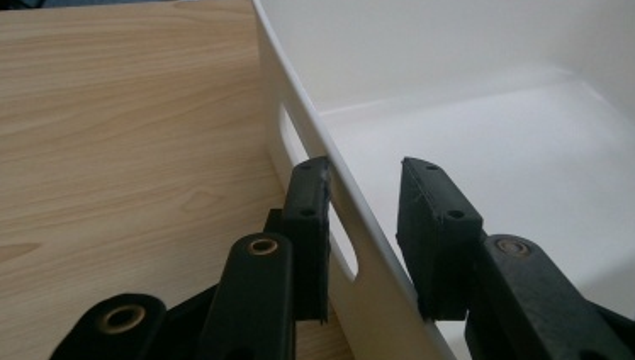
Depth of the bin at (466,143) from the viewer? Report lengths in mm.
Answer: I'd estimate 235mm.
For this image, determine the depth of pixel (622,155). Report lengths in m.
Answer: 0.241m from the camera.
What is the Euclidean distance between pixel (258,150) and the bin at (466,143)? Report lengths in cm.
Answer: Around 13.2cm.
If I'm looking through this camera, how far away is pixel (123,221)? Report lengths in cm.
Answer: Close to 18.5cm.
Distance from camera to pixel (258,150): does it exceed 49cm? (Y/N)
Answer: N
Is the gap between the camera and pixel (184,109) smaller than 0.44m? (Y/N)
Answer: Y
